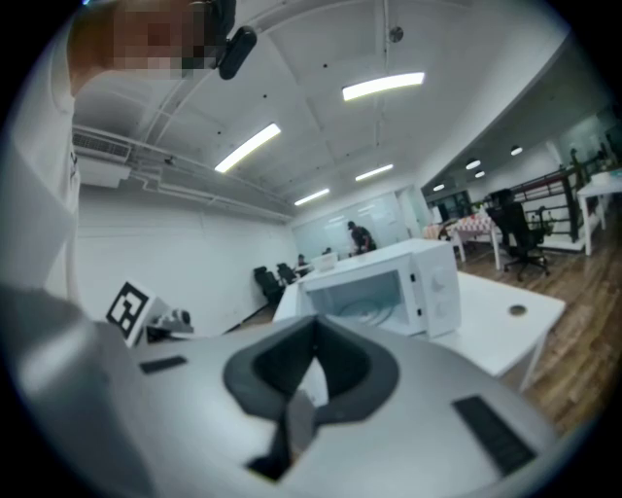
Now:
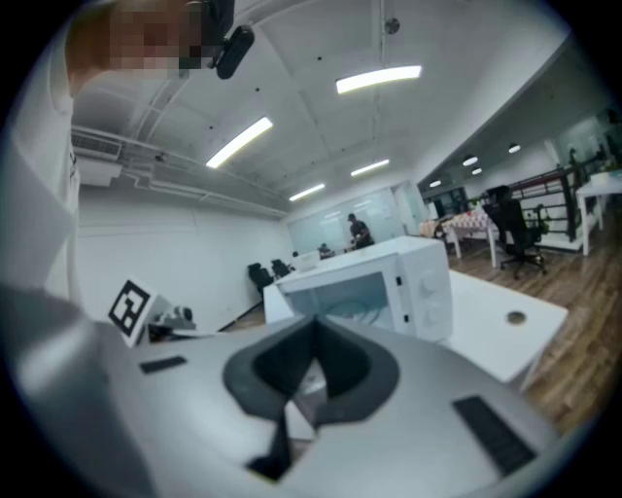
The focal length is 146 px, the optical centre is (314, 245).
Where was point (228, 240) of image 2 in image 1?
[235, 244]
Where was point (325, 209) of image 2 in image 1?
[329, 213]
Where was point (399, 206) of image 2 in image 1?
[403, 211]
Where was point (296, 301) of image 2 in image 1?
[315, 299]
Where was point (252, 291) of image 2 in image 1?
[257, 294]
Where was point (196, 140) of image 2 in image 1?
[204, 145]
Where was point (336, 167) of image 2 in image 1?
[341, 172]
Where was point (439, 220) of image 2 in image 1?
[443, 224]
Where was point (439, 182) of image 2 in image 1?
[443, 186]
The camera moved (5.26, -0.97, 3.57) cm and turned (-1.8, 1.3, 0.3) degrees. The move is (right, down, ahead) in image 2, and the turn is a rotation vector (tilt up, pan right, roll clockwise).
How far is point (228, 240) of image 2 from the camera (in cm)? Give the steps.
Same point in image 1: (235, 244)
Lens distortion: too large to triangulate
Estimated depth: about 347.1 cm
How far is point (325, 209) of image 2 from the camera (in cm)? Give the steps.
Same point in image 1: (329, 213)
Lens distortion: small
Corrected for the turn = (329, 213) rotated by (1.8, -1.3, -0.3) degrees = (326, 208)
Disparity in x = 326 - 325 = 1 px, too small to triangulate
Estimated depth: about 578.4 cm
